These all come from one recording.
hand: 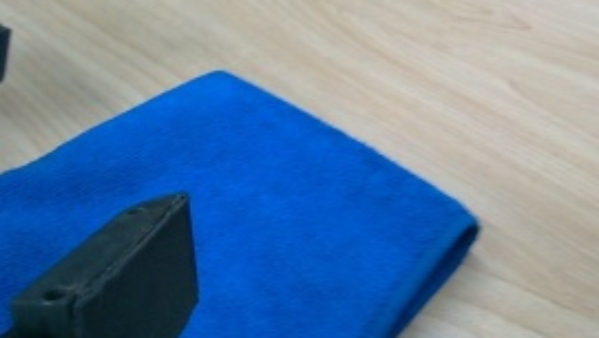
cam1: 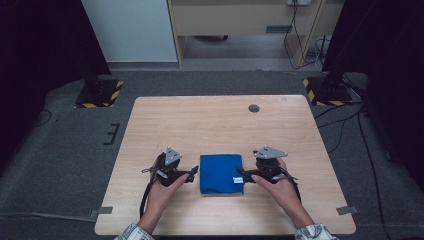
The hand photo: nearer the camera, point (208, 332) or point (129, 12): Point (208, 332)
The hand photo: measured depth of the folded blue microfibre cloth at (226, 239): 0.171 m
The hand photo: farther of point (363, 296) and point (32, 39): Point (32, 39)
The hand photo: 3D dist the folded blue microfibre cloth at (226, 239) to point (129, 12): 0.218 m
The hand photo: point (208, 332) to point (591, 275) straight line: 0.130 m
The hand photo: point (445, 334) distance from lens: 0.152 m
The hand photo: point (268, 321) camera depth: 0.147 m
